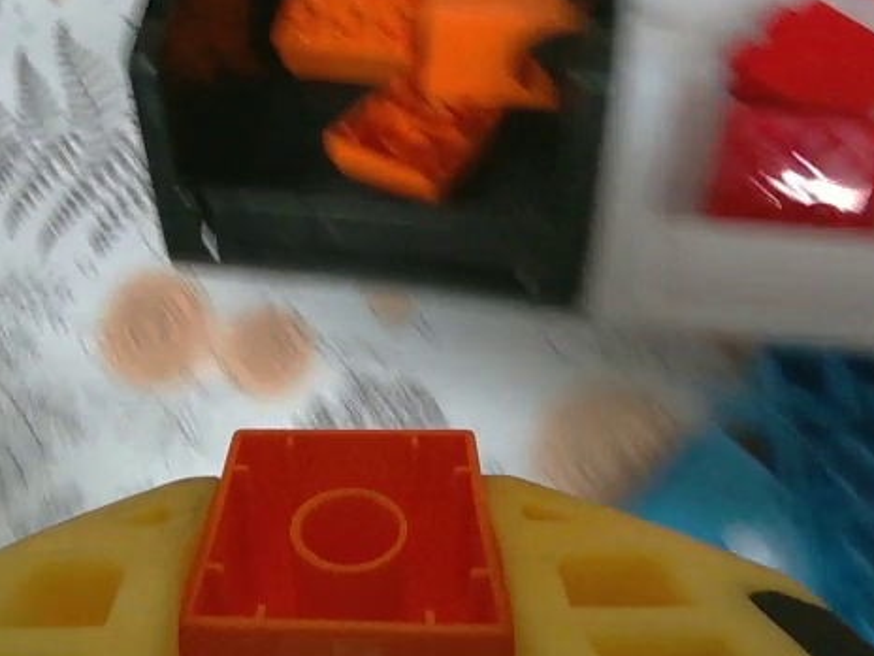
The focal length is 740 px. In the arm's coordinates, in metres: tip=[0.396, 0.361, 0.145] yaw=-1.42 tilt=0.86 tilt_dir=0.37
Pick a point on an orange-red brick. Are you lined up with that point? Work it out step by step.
Orange-red brick: pixel (351, 553)
Where the gripper would land if it went straight down: (344, 513)
Gap right in the image ≈ 0.003 m
Gap up in the image ≈ -0.005 m
Image right, in the arm's axes = (cos(yaw), sin(yaw)) = (cos(-1.42), sin(-1.42)) = (0.150, -0.989)
Image up, in the arm's axes = (-sin(yaw), cos(yaw)) = (0.989, 0.150)
Move = gap right × image right + gap up × image up = 0.003 × (0.150, -0.989) + (-0.005) × (0.989, 0.150) = (-0.004, -0.004) m
Goal = tip + move = (0.396, 0.361) + (-0.004, -0.004) = (0.392, 0.357) m
Distance to move = √((-0.004)² + (-0.004)²) = 0.006 m
Lined up (within 0.02 m)? 0.006 < 0.02, so yes
